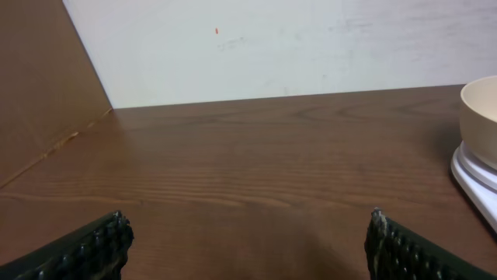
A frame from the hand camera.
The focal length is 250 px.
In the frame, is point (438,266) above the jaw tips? no
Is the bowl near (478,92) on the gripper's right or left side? right
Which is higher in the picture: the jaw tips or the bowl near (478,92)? the bowl near (478,92)
